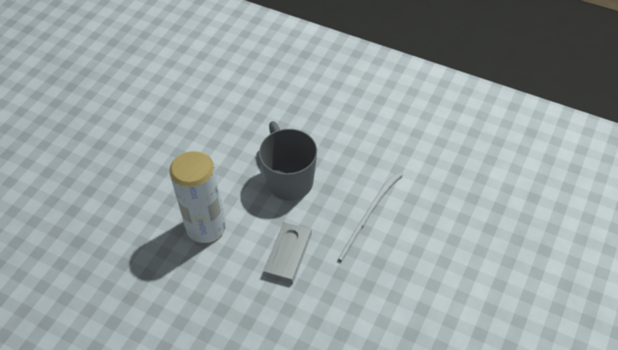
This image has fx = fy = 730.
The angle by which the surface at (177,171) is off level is 1°.
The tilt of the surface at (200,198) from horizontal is 90°.
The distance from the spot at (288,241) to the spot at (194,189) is 16 cm.
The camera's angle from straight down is 37°.
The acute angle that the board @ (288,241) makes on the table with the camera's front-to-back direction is 20°.
